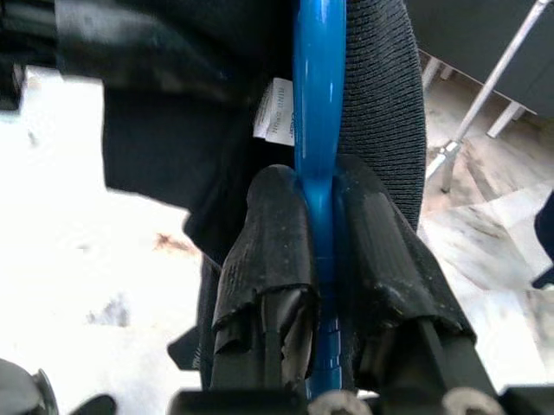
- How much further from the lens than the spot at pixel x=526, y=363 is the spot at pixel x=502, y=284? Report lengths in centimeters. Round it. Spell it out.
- fourteen centimetres
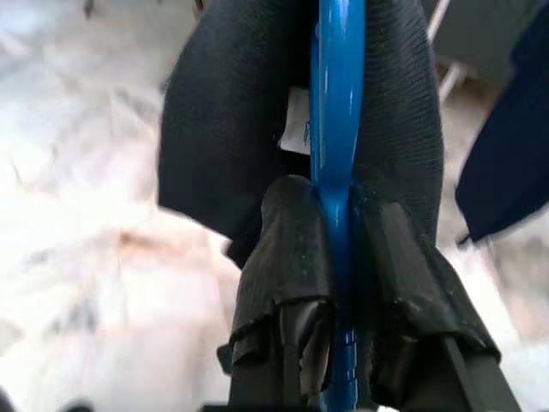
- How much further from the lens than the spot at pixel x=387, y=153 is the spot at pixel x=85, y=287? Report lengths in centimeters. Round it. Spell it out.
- seventy-four centimetres
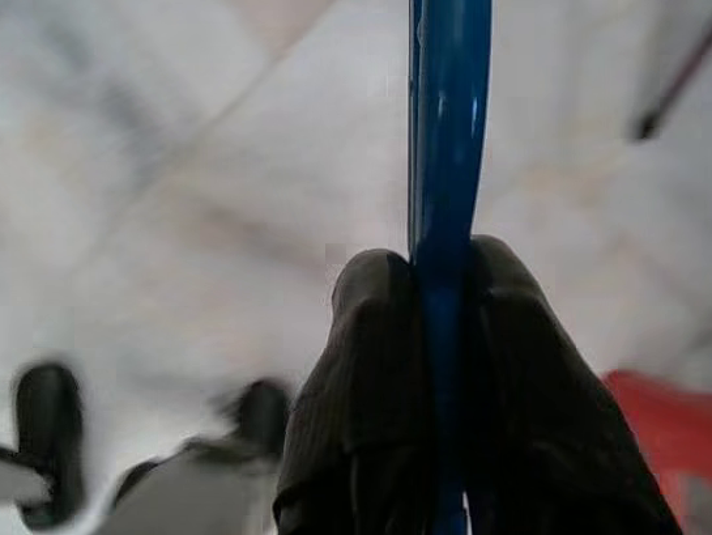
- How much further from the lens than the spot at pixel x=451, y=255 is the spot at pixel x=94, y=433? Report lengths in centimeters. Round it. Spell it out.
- fifty-four centimetres
